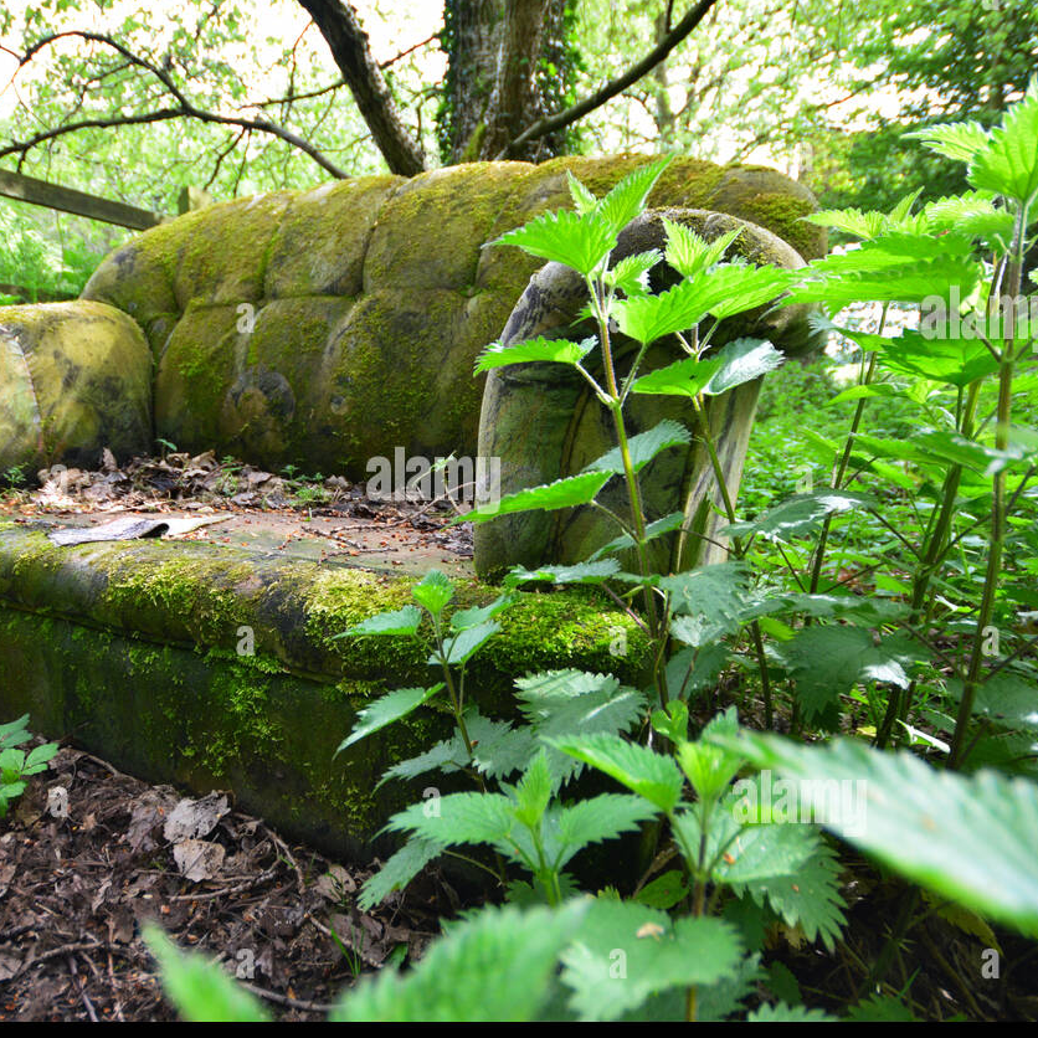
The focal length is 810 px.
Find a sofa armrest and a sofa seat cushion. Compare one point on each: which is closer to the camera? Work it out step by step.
Sofa armrest: at (582, 432), depth ~ 92.6 cm
Sofa seat cushion: at (193, 643), depth ~ 101.9 cm
Depths: 92.6 < 101.9
Closer: sofa armrest
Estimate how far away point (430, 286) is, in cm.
151.7
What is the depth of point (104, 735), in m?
1.116
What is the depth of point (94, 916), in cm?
93.1
